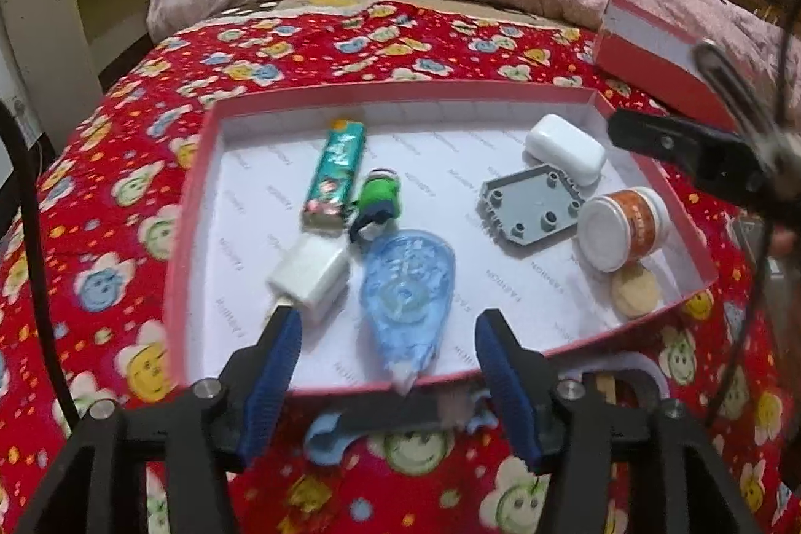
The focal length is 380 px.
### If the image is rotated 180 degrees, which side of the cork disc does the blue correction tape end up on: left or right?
Right.

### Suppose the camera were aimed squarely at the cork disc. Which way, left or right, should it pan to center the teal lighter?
Left.

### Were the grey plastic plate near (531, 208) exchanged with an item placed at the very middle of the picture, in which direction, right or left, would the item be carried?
Right.

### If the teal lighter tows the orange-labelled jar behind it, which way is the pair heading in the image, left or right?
Left.

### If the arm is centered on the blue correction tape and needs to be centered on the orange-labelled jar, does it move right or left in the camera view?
Right.

